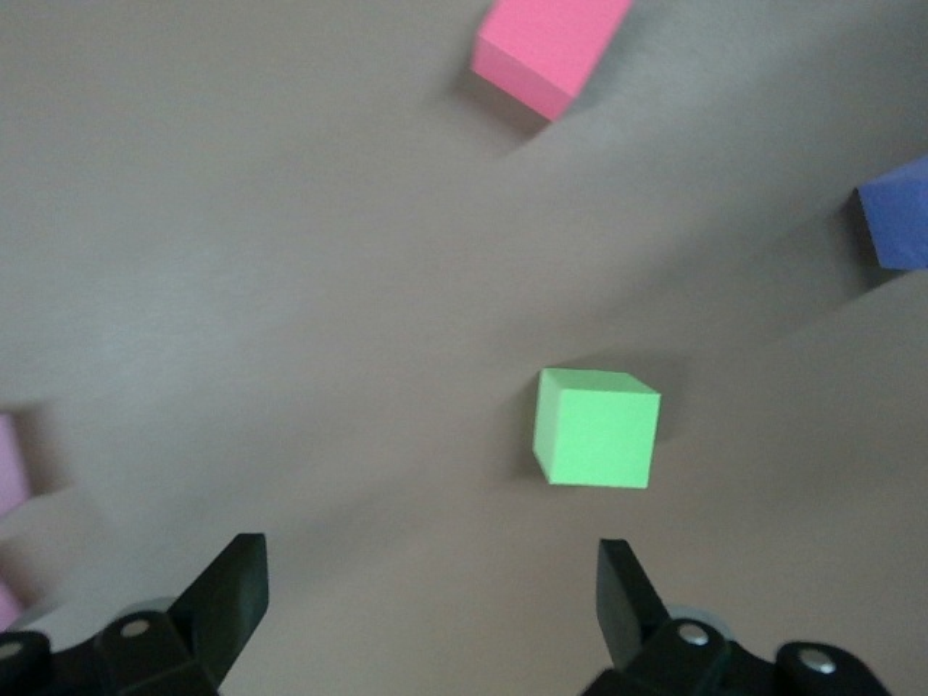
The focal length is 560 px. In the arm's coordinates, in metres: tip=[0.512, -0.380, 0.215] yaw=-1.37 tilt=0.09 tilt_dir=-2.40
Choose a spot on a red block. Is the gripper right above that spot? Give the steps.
Red block: at (550, 51)
Going straight down, the gripper lands at: (438, 391)
Offset right in the picture: about 0.063 m
Offset up in the picture: about 0.196 m
Picture right, in the arm's axes = (cos(yaw), sin(yaw)) = (cos(-1.37), sin(-1.37)) = (0.199, -0.980)
Picture up, in the arm's axes = (-sin(yaw), cos(yaw)) = (0.980, 0.199)
Move = offset right * picture right + offset up * picture up = 0.063 * (0.199, -0.980) + 0.196 * (0.980, 0.199) = (0.205, -0.023) m
Target = tip + move = (0.512, -0.380) + (0.205, -0.023) = (0.717, -0.403) m
Distance to move = sqrt(0.205^2 + (-0.023)^2) = 0.206 m
Lined up (within 0.02 m)? 0.206 >= 0.02, so no
